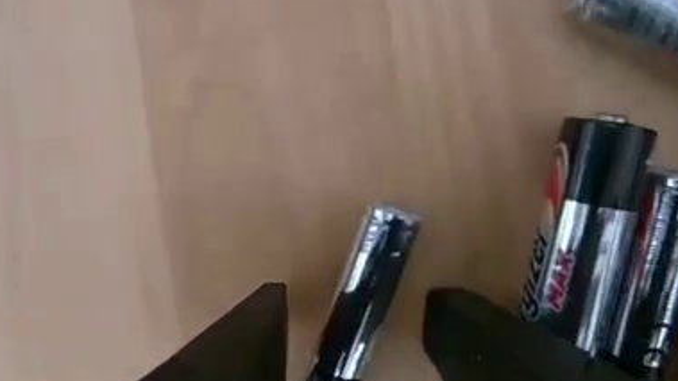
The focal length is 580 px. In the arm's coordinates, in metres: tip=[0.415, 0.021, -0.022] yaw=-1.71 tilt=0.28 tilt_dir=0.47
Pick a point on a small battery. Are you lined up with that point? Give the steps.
Small battery: pixel (387, 233)
Where the gripper would land: (377, 308)
Offset right in the image: about 0.002 m
Offset up in the image: about 0.019 m
Image right, in the arm's axes = (cos(yaw), sin(yaw)) = (cos(-1.71), sin(-1.71)) = (-0.139, -0.990)
Image up, in the arm's axes = (-sin(yaw), cos(yaw)) = (0.990, -0.139)
Move = offset right * image right + offset up * image up = 0.002 * (-0.139, -0.990) + 0.019 * (0.990, -0.139) = (0.019, -0.005) m
Target = tip + move = (0.415, 0.021) + (0.019, -0.005) = (0.434, 0.016) m
Distance to move = sqrt(0.019^2 + (-0.005)^2) = 0.01965 m
Lined up (within 0.02 m)? 0.01965 < 0.02, so yes
